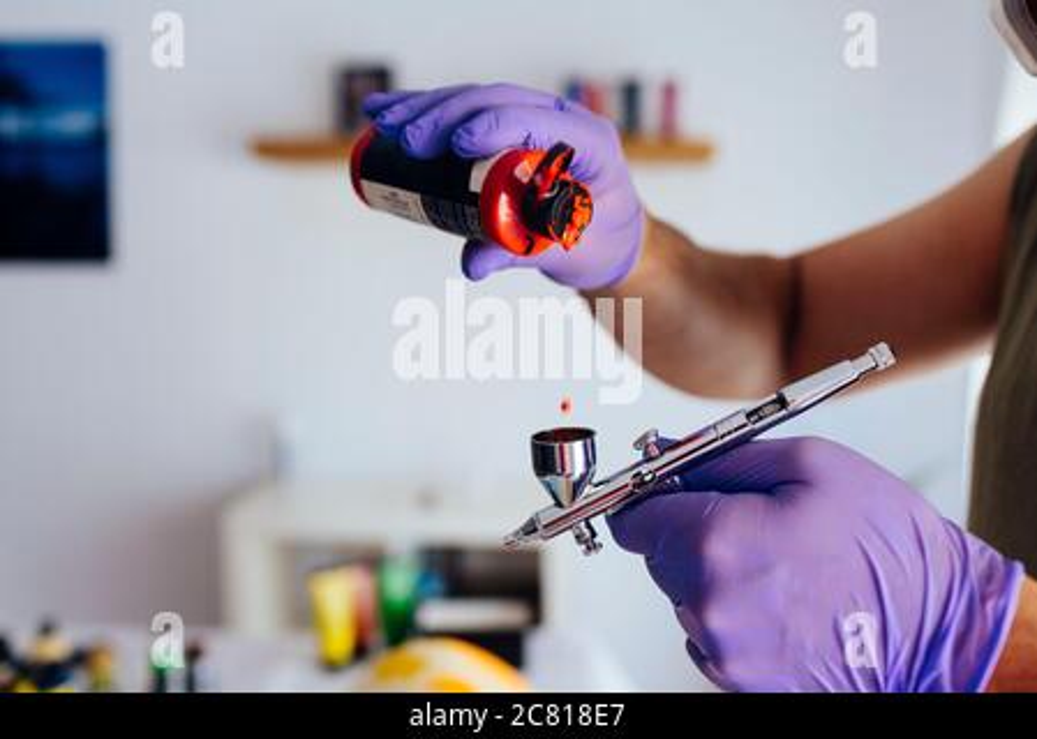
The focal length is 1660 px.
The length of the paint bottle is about 9cm.
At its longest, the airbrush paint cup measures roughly 4cm.
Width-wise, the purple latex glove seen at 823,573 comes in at 9cm.
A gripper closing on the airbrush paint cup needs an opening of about 2cm.
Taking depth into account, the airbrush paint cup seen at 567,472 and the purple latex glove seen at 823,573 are 10cm apart.
